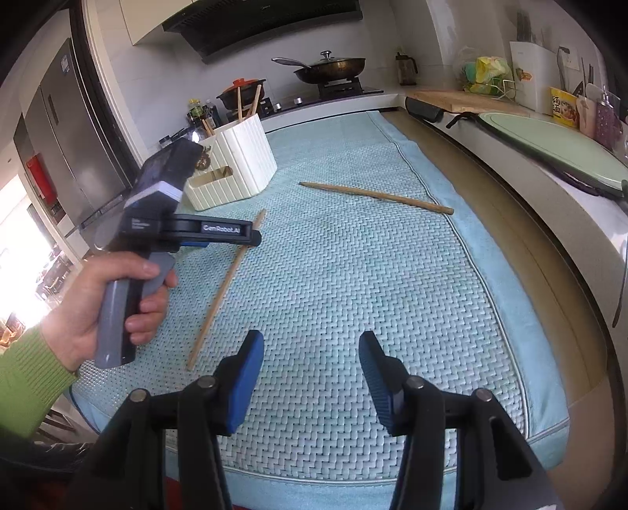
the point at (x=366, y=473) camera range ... 10.0 centimetres
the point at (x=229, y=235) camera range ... 21.1 centimetres
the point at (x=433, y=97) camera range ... 39.2 centimetres
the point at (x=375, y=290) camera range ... 19.3 centimetres
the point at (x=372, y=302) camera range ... 18.6 centimetres
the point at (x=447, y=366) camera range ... 13.2 centimetres
